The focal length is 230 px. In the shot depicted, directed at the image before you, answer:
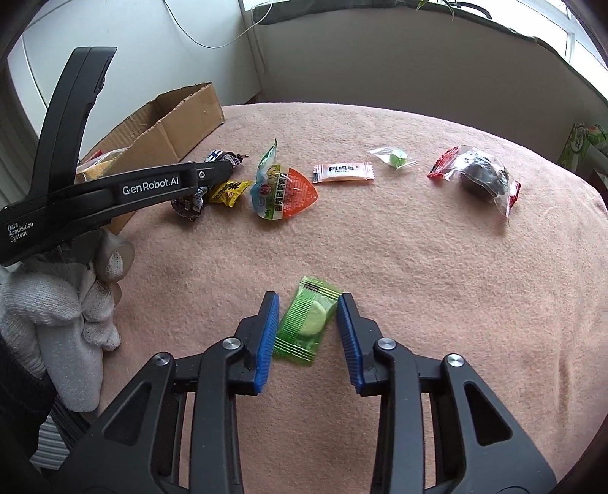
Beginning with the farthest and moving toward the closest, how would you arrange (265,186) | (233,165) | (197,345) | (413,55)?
1. (413,55)
2. (233,165)
3. (265,186)
4. (197,345)

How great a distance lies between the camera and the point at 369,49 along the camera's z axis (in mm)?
465

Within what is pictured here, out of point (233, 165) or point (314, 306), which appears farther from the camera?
point (233, 165)

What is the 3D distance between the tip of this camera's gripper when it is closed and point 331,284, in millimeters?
18

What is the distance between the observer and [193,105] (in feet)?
0.73

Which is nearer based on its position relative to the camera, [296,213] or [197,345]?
[197,345]

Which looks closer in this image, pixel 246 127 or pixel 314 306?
pixel 314 306

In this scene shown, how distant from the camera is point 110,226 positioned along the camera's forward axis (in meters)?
0.17

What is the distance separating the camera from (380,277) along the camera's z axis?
132mm

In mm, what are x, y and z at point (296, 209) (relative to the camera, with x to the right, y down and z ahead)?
(-7, -21, 165)

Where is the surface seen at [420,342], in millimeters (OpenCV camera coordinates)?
(61, 54, 105)

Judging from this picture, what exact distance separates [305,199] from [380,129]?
131 mm

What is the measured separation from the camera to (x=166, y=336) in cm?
12.3

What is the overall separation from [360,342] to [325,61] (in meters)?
0.73

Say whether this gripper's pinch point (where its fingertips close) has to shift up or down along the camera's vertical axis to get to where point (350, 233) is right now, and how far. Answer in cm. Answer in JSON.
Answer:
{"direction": "up", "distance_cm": 4.1}

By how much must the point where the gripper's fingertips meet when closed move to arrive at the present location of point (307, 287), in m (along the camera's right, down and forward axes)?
(0.000, -0.010, 0.001)

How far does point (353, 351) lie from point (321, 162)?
16.3 cm

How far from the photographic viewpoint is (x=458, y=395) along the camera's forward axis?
4.5 centimetres

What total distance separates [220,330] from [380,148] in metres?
0.20

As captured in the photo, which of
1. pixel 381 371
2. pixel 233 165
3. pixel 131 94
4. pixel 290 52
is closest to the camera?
pixel 381 371

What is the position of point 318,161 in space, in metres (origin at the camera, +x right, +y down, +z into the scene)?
(0.011, -0.069, 0.199)

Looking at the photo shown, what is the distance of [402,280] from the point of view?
0.13m

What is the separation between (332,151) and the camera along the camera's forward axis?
0.21 metres

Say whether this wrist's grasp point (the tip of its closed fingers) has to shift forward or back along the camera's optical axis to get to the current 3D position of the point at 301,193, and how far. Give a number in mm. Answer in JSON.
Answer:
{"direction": "forward", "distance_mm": 35}

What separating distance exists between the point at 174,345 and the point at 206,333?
0.086 ft

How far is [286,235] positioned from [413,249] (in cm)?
8.5

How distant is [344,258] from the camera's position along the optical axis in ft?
0.47
